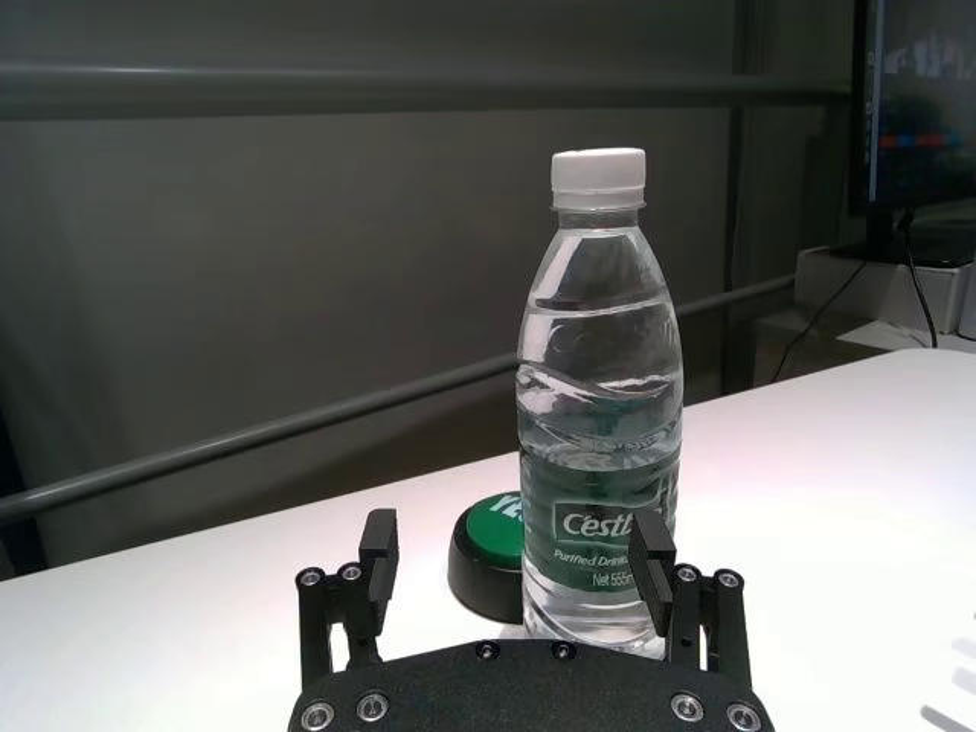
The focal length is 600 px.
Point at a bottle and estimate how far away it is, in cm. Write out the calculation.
Pixel: (601, 380)
Opposite edges: (517, 401), (680, 401)
Span in pixels = 680 - 517 = 163 px
Physical span ≈ 6.0 cm
Depth = focal length * physical span / span in pixels = 600 * 6.0 / 163 = 22.1 cm
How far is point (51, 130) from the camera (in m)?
0.65
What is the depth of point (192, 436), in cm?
80.8
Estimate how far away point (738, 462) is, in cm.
45.3
